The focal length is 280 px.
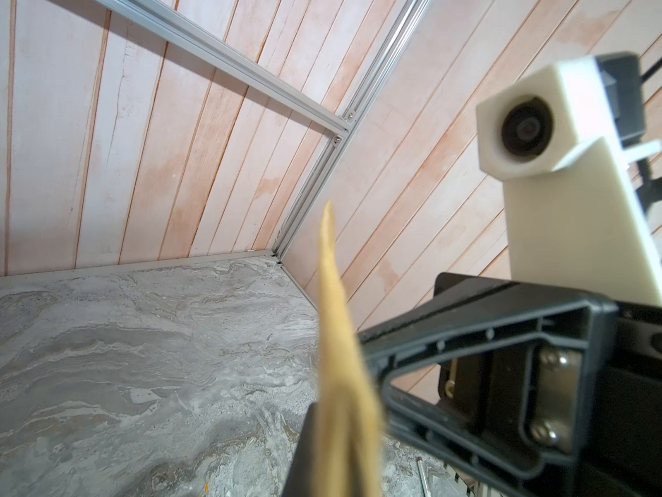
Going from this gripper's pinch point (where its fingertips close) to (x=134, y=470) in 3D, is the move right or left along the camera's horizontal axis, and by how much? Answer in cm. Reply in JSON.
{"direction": "left", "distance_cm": 21.9}

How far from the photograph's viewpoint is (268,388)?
0.471m

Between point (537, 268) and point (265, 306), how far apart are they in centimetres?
56.1

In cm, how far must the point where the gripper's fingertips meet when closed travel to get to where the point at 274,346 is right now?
48.4

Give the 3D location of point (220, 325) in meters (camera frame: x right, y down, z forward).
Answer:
(-0.207, 0.134, 0.512)

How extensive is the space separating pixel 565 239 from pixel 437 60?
64.1cm

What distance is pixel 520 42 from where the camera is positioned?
53.8 centimetres

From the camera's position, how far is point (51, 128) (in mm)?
342

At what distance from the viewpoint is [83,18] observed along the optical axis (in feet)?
1.018

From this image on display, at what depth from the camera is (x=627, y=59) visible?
0.096 m

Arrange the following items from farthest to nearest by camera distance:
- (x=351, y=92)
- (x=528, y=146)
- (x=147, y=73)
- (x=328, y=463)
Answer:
(x=351, y=92) → (x=147, y=73) → (x=528, y=146) → (x=328, y=463)

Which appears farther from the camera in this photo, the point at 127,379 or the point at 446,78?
the point at 446,78

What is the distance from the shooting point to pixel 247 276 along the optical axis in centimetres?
65.8

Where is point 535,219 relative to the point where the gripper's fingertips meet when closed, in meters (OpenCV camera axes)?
(0.085, -0.063, 0.021)

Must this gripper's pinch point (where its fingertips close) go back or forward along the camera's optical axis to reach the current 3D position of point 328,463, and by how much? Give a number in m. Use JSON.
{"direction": "back", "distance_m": 0.028}

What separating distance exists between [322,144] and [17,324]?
24.95 inches

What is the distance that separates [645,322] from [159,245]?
64.3 cm

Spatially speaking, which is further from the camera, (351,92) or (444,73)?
(351,92)

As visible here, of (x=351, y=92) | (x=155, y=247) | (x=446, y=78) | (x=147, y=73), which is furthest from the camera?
(x=351, y=92)

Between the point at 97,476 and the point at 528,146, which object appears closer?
the point at 528,146

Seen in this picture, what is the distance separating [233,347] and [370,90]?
0.606 meters

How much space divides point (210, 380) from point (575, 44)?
2.658ft

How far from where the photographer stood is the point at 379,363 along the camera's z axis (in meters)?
0.084

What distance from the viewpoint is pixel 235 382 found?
447mm

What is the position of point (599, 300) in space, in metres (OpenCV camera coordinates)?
(0.082, 0.015, 0.086)

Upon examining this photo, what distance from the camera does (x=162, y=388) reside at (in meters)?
0.380

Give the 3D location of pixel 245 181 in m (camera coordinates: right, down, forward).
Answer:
(-0.193, -0.139, 0.619)
